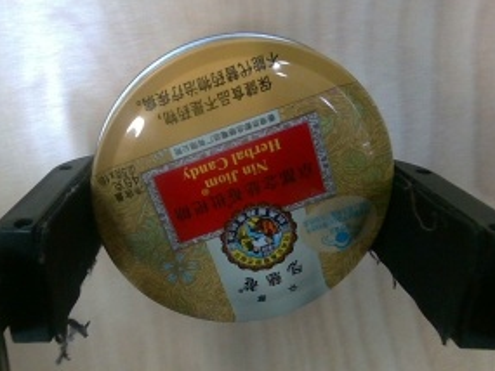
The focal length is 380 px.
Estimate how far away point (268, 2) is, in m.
0.098
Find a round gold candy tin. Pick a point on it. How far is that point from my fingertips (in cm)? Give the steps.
Where the fingertips would meet: pixel (229, 184), depth ≈ 11.2 cm
Round gold candy tin: pixel (244, 167), depth ≈ 7.7 cm
Ahead = object depth − fingertip depth = 7.7 − 11.2 = -3.5 cm
Right of the fingertips ≈ 0.0 cm
Down from the fingertips ≈ -0.6 cm
Straight-line distance = √(ahead² + right² + down²) = √((-3.5)² + 0.0² + (-0.6)²) = 3.6 cm
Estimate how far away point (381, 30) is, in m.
0.102
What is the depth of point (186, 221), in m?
0.080
